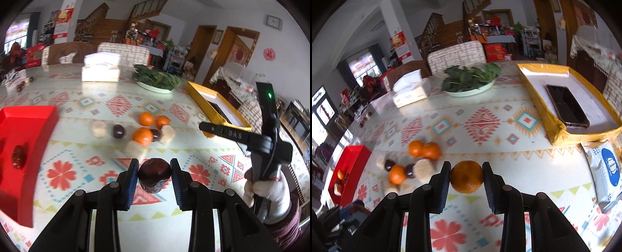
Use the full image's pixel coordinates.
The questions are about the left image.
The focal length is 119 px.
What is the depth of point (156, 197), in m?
0.158
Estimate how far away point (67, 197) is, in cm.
11.2
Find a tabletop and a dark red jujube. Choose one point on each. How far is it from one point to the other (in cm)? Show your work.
Tabletop: pixel (92, 108), depth ≈ 26.1 cm
Dark red jujube: pixel (154, 175), depth ≈ 9.9 cm
Offset across the image ≈ 17.7 cm
Depth offset = 26.1 - 9.9 = 16.2 cm
Distance = √(offset across the image² + depth offset²) = √(17.7² + 16.2²) = 24.0 cm
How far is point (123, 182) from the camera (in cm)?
7.7
